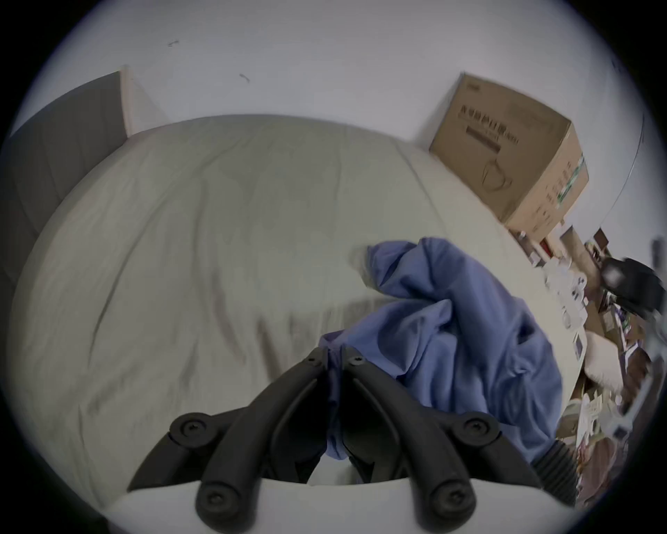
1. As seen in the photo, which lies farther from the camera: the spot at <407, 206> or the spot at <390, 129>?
spot at <390, 129>
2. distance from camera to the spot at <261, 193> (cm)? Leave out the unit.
26
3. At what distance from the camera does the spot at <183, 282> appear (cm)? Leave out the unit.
16
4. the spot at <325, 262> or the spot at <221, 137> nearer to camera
spot at <325, 262>
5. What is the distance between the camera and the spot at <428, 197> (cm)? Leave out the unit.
40
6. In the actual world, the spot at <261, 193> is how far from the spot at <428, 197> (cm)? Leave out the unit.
36
